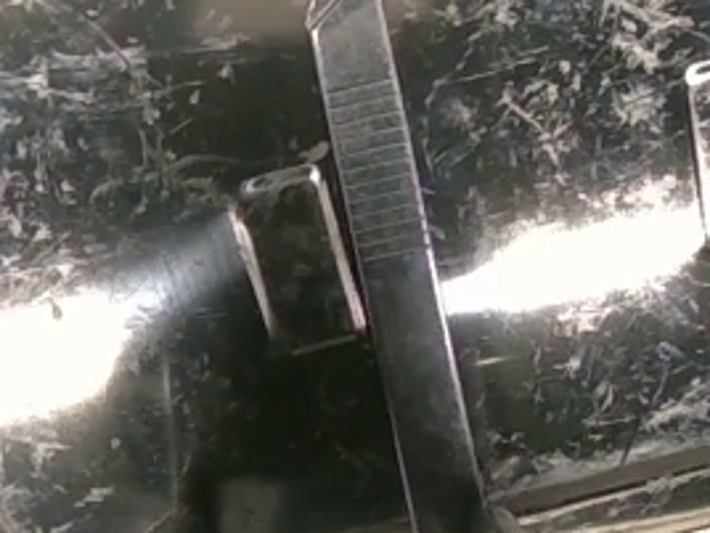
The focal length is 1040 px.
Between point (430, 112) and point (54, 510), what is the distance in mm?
78

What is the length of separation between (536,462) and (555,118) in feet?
0.165

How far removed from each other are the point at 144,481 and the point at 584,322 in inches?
2.63

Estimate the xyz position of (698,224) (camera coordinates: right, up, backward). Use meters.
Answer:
(0.046, 0.006, -0.139)

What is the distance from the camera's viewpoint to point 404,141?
0.438 ft

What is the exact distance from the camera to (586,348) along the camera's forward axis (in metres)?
0.144

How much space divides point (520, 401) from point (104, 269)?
0.198 feet

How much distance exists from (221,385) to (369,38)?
0.168 ft

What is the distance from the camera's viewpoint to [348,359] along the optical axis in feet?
0.470

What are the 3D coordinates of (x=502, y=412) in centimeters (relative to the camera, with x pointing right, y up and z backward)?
(2.1, -2.1, -14.7)

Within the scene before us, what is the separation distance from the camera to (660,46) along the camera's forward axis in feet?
0.430

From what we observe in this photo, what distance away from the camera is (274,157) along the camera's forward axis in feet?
0.440

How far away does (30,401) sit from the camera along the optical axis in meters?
0.144

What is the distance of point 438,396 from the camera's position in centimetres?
14.5

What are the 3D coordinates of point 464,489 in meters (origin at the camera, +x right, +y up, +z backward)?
(0.016, -0.033, -0.150)

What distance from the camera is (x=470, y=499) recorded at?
0.151 meters

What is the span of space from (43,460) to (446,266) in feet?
0.208

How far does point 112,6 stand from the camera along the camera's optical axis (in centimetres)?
12.8
